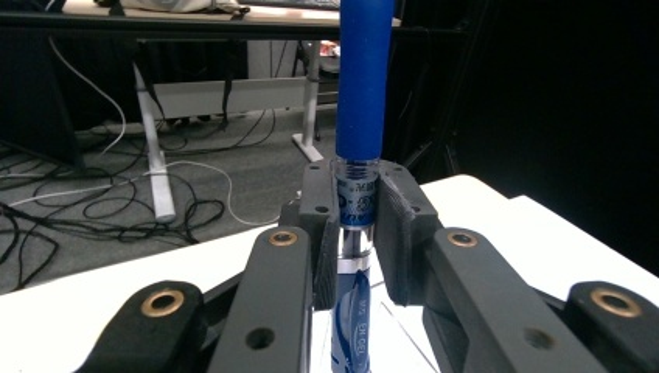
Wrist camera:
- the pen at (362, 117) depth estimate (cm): 9.4
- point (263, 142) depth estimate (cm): 184.2
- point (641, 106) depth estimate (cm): 79.3
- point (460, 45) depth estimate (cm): 118.1
